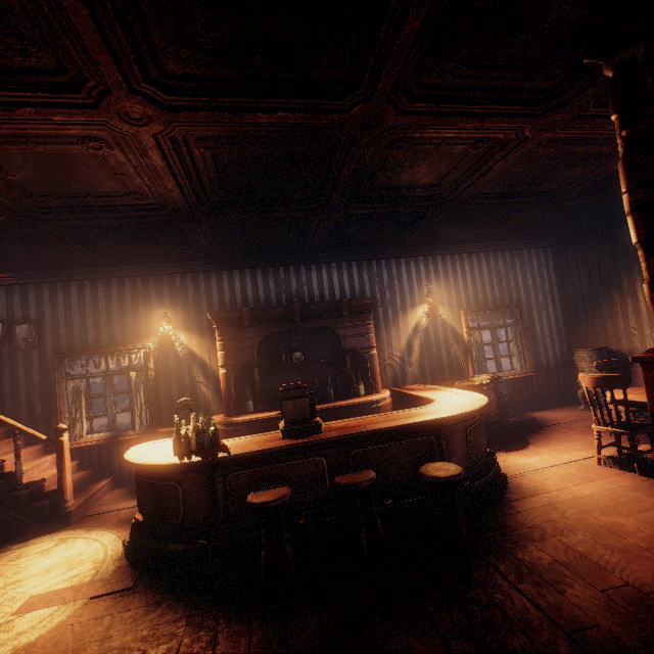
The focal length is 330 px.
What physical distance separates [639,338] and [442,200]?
5.01 m

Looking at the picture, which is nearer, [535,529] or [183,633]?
[183,633]

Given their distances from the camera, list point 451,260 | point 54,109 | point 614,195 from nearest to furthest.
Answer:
point 54,109, point 614,195, point 451,260

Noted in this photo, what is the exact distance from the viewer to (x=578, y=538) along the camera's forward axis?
2.95m

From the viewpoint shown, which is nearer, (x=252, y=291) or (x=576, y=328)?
(x=252, y=291)

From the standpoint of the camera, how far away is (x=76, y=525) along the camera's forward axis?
444 cm

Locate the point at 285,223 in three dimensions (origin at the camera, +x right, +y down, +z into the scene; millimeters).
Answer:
(-635, -1592, 5020)

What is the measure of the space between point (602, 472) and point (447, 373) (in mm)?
3278

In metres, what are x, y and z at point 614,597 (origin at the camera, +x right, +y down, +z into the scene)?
(2.01, 1.89, 2.28)

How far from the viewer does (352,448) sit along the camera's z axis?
12.4 feet

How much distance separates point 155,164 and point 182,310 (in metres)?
3.51

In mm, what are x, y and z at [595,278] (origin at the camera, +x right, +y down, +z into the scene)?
(5765, -1043, 7027)

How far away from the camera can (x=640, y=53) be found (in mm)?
2223

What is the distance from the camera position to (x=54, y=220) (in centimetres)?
405

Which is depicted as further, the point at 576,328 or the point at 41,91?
the point at 576,328

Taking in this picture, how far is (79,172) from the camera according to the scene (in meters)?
3.17

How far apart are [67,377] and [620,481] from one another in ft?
27.2

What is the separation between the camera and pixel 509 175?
4340mm

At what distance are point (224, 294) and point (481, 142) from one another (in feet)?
16.1

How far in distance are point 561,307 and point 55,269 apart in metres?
10.7

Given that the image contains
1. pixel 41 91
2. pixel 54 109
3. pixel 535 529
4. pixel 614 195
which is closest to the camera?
pixel 41 91

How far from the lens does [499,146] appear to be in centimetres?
363

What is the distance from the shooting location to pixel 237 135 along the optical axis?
293 cm
